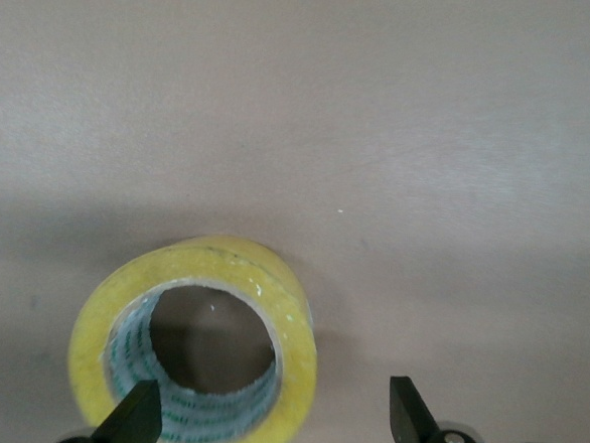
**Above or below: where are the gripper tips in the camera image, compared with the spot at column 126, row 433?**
above

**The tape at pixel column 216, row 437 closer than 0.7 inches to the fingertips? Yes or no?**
no

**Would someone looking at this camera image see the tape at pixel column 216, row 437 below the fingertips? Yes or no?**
yes

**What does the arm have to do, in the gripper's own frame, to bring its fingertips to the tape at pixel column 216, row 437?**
left: 1.1 inches / down: 1.1 inches / forward: 0.3 inches

